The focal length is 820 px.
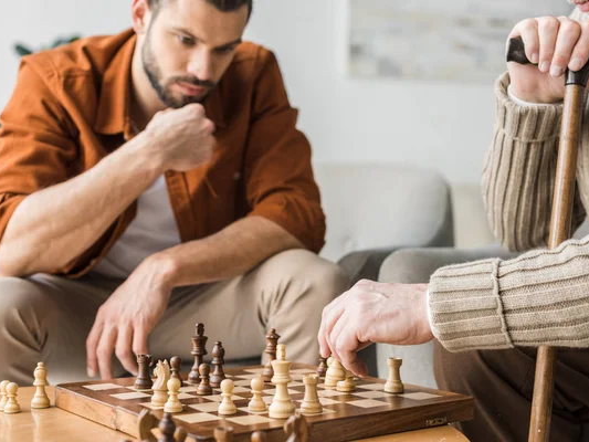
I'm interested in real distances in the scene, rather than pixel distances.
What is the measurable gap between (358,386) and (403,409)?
206mm

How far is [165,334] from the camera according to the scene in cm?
187

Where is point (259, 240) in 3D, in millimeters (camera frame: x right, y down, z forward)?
(-80, 44, 1847)

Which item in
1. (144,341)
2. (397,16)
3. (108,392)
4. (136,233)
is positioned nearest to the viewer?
(108,392)

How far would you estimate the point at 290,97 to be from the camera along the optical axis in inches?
132

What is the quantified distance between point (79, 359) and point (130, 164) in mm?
451

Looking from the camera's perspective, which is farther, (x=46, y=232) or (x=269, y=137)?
(x=269, y=137)

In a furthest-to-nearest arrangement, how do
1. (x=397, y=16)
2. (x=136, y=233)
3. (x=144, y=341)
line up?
1. (x=397, y=16)
2. (x=136, y=233)
3. (x=144, y=341)

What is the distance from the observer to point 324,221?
6.63ft

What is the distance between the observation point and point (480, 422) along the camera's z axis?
1.36 m

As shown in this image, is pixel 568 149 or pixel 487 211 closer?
pixel 568 149

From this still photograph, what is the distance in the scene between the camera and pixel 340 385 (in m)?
1.18

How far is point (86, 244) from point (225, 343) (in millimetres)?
380

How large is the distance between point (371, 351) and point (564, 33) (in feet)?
3.09

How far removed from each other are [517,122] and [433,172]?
3.29ft

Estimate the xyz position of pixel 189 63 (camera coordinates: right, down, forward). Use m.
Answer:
(-0.25, -0.37, 1.91)

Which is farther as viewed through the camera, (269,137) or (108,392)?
(269,137)

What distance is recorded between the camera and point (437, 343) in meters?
1.43

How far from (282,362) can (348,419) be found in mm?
119

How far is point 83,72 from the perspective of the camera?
196 cm

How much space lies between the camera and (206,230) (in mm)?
2023

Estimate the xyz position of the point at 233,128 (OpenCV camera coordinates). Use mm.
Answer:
(-154, -233, 2062)

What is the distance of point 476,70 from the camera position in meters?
3.44
